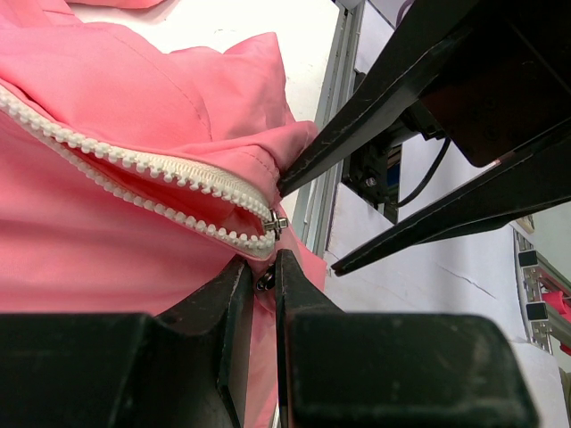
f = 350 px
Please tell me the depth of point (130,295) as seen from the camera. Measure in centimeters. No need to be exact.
15 cm
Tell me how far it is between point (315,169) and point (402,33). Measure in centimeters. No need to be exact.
5 cm
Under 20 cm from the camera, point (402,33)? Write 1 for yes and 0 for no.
1
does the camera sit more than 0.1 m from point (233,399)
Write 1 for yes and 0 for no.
0
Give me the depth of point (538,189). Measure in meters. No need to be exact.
0.09 m
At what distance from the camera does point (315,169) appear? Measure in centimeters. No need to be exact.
13 cm
